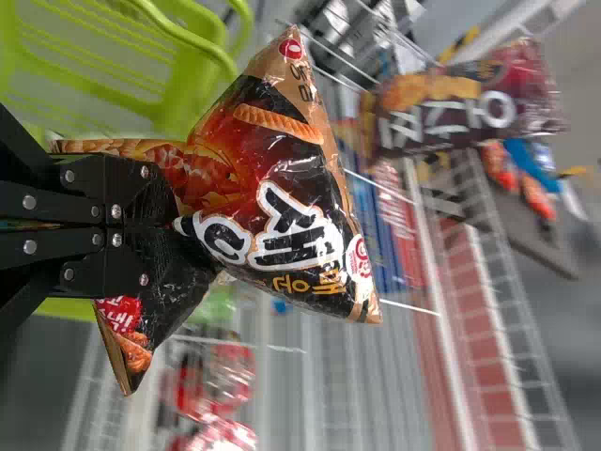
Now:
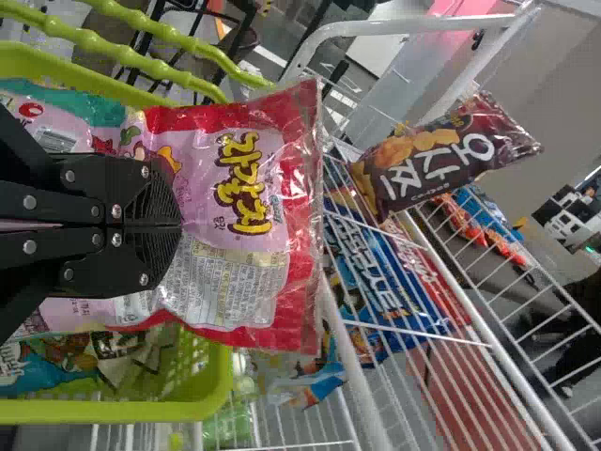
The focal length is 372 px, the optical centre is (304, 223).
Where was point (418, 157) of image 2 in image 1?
[427, 106]
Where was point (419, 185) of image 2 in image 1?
[417, 139]
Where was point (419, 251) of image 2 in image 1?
[404, 204]
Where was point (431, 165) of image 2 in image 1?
[438, 119]
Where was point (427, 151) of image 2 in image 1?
[439, 102]
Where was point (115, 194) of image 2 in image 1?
on the gripper
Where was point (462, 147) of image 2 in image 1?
[477, 106]
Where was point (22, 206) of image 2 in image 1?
on the gripper
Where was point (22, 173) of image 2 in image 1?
on the gripper
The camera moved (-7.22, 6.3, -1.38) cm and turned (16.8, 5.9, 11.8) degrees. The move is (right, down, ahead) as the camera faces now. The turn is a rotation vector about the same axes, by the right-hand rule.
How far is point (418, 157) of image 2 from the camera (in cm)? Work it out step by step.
Match in image 1: (427, 106)
Lens distortion: small
Without the rotation = (427, 106) rotated by (-16.8, -5.9, -11.8) degrees = (367, 203)
Shift in x = 367 - 418 = -51 px
Pixels from centre = 367 - 304 = 63 px
Depth = (focal length × move right - pixels from centre × move ahead) / shift = (372 × (-7.22) - 63 × (-1.38)) / (-51) = (-2685.84 - (-86.94)) / (-51) = -2598.9 / (-51) = 51.0 cm
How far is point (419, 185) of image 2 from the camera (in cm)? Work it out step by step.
Match in image 1: (417, 139)
Lens distortion: small
Without the rotation = (417, 139) rotated by (-16.8, -5.9, -11.8) degrees = (366, 233)
Shift in x = 366 - 419 = -53 px
Pixels from centre = 366 - 304 = 62 px
Depth = (focal length × move right - pixels from centre × move ahead) / shift = (372 × (-7.22) - 62 × (-1.38)) / (-53) = (-2685.84 - (-85.56)) / (-53) = -2600.28 / (-53) = 49.1 cm
